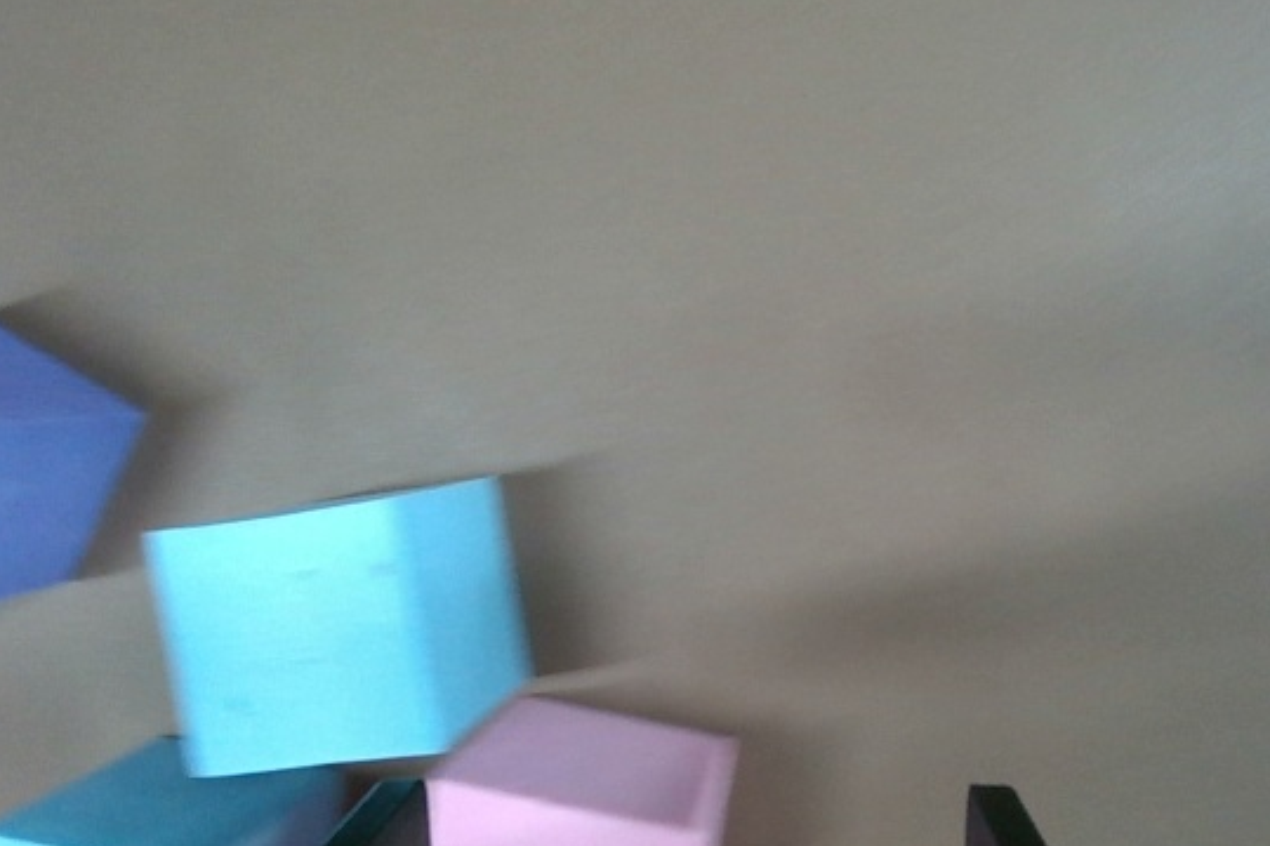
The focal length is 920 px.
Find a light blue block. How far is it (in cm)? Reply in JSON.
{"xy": [340, 632], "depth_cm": 20.7}
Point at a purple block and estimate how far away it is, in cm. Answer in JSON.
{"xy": [64, 434], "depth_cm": 24.5}
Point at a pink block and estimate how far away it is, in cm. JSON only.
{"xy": [576, 816], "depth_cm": 20.7}
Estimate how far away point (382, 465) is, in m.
0.263
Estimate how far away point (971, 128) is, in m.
0.237
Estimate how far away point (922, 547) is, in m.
0.250
